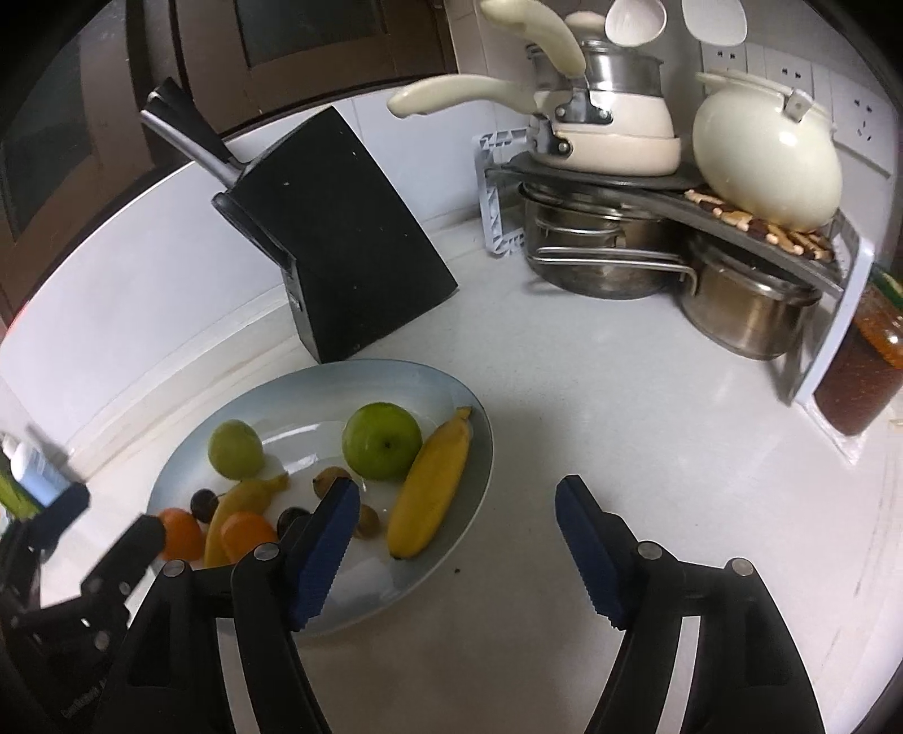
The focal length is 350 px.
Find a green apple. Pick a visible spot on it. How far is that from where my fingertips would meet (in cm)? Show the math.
Where the fingertips would meet: pixel (459, 484), depth ≈ 12.9 cm
Green apple: pixel (381, 439), depth ≈ 20.0 cm
Forward = object depth - fingertip depth = 20.0 - 12.9 = 7.1 cm
Right of the fingertips ≈ -4.5 cm
Down from the fingertips ≈ -0.6 cm
Straight-line distance = √(forward² + right² + down²) = √(7.1² + (-4.5)² + (-0.6)²) = 8.4 cm
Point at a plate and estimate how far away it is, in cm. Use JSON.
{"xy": [299, 414], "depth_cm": 28.3}
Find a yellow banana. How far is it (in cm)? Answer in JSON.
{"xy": [252, 495], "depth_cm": 20.9}
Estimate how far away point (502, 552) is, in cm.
18.7
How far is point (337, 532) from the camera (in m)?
0.090
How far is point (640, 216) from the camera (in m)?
0.262
